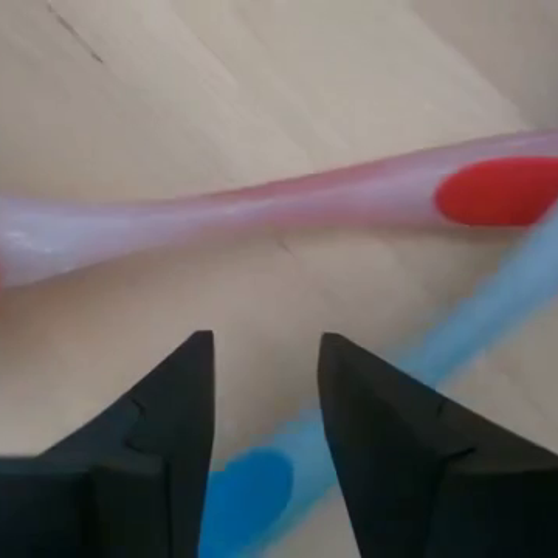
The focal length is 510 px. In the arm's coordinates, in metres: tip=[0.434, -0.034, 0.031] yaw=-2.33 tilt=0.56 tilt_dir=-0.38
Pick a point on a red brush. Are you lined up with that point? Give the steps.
Red brush: at (192, 210)
Spot straight below the gripper: (285, 362)
Error right in the picture ≈ -0.024 m
Error up in the picture ≈ 0.041 m
Picture right, in the arm's axes = (cos(yaw), sin(yaw)) = (cos(-2.33), sin(-2.33)) = (-0.688, -0.725)
Picture up, in the arm's axes = (-sin(yaw), cos(yaw)) = (0.725, -0.688)
Move = error right × picture right + error up × picture up = -0.024 × (-0.688, -0.725) + 0.041 × (0.725, -0.688) = (0.046, -0.011) m
Target = tip + move = (0.434, -0.034) + (0.046, -0.011) = (0.480, -0.045) m
Distance to move = √(0.046² + (-0.011)²) = 0.047 m
Lined up (within 0.02 m)? 0.047 ≥ 0.02, so no
